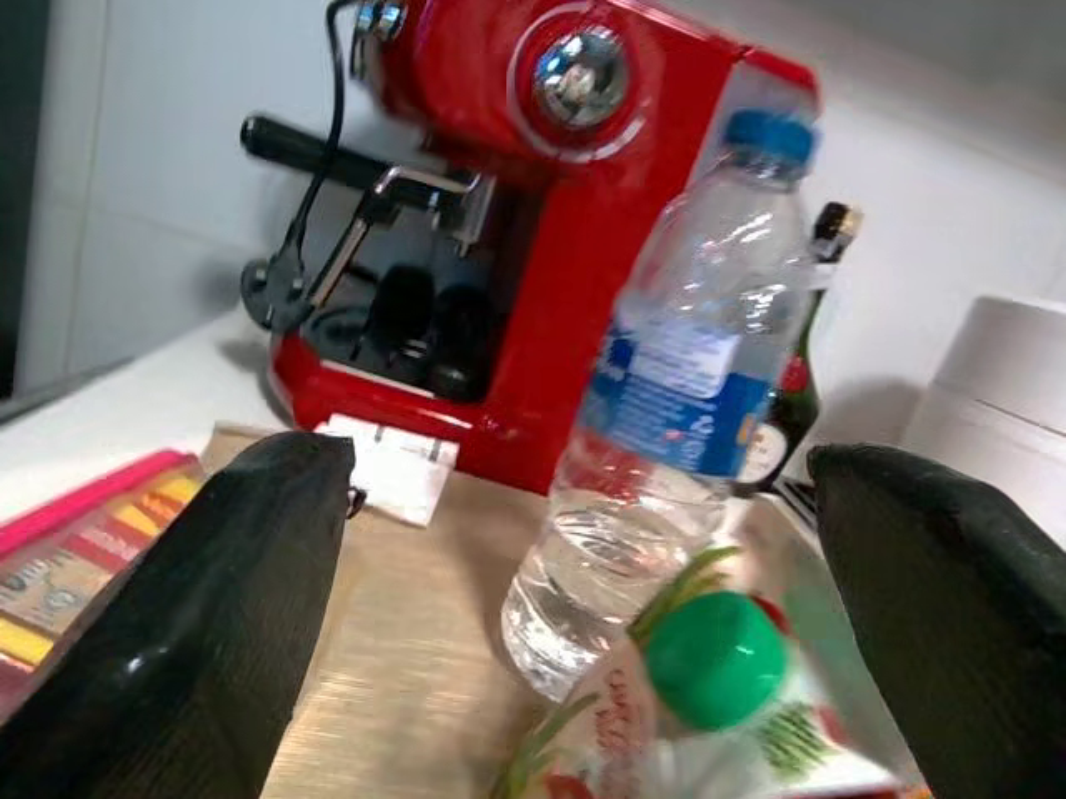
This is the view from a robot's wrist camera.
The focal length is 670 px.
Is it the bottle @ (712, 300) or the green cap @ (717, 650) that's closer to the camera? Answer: green cap
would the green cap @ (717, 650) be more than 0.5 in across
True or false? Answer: true
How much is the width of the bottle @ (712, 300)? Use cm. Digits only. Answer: 5.6
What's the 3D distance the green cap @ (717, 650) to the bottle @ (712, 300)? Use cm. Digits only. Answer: 11.2
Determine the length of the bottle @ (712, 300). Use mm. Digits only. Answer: 217
